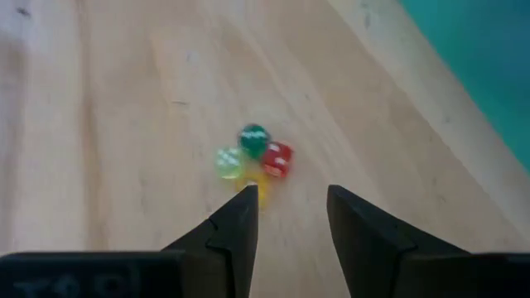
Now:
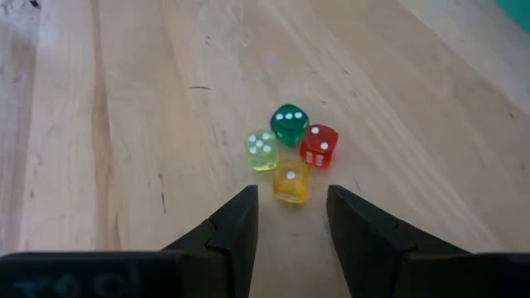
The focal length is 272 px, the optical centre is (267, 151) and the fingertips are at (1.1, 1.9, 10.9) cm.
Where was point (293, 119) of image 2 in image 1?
[257, 137]
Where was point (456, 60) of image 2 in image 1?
[396, 92]
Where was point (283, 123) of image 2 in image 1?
[249, 140]
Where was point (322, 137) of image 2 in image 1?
[280, 154]
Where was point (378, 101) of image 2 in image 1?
[329, 123]
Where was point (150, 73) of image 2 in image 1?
[134, 86]
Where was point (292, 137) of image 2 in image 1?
[256, 151]
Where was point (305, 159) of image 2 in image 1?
[266, 170]
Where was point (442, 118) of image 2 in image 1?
[379, 140]
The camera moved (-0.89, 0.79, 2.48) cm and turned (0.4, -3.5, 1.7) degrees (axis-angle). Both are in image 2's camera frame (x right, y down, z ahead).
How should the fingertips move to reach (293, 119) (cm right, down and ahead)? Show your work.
Match in image 1: (257, 137)
Lens distortion: small
Without the rotation = (257, 137) rotated by (-0.4, 3.5, -1.7) degrees = (273, 139)
Parallax in x = 273 − 293 = -20 px
Pixels from centre = 273 − 267 = 6 px
Depth = (focal length × move right − pixels from centre × move ahead) ÷ parallax = (272 × (-0.89) − 6 × 2.48) ÷ (-20) = (-242.08 − 14.88) ÷ (-20) = -256.96 ÷ (-20) = 12.8 cm
Right of the camera = (x − centre x) × depth ÷ focal length = (293 − 267) × 12.8 ÷ 272 = 1.2 cm
Down from the camera = (y − centre y) × depth ÷ focal length = (119 − 151) × 12.8 ÷ 272 = -1.5 cm
Offset = (right, down, depth) − fingertips = (1.2, -1.5, 12.8) − (1.1, 1.9, 10.9) = (0.1, -3.4, 1.9) cm
Between the fingers? no
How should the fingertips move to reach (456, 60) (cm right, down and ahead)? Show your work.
Match in image 1: (396, 92)
Lens distortion: small
Without the rotation = (396, 92) rotated by (-0.4, 3.5, -1.7) degrees = (415, 88)
Parallax in x = 415 − 456 = -41 px
Pixels from centre = 415 − 267 = 148 px
Depth = (focal length × move right − pixels from centre × move ahead) ÷ parallax = (272 × (-0.89) − 148 × 2.48) ÷ (-41) = (-242.08 − 367.04) ÷ (-41) = -609.12 ÷ (-41) = 14.9 cm
Right of the camera = (x − centre x) × depth ÷ focal length = (456 − 267) × 14.9 ÷ 272 = 10.4 cm
Down from the camera = (y − centre y) × depth ÷ focal length = (60 − 151) × 14.9 ÷ 272 = -5.0 cm
Offset = (right, down, depth) − fingertips = (10.4, -5.0, 14.9) − (1.1, 1.9, 10.9) = (9.3, -6.9, 4.0) cm
Between the fingers? no
